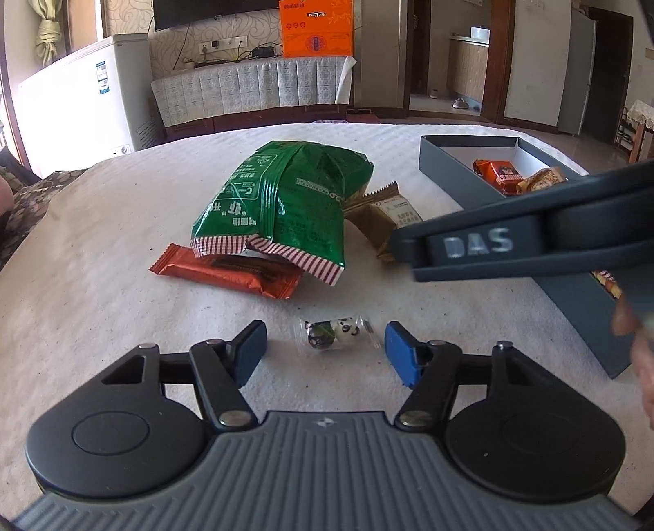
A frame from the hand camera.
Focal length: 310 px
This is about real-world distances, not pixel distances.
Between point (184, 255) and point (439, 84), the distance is 150 inches.
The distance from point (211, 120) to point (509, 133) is 66 inches.
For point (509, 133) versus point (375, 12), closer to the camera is point (509, 133).
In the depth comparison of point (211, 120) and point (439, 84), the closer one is point (211, 120).
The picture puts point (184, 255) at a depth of 8 inches.
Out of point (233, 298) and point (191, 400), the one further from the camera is point (233, 298).
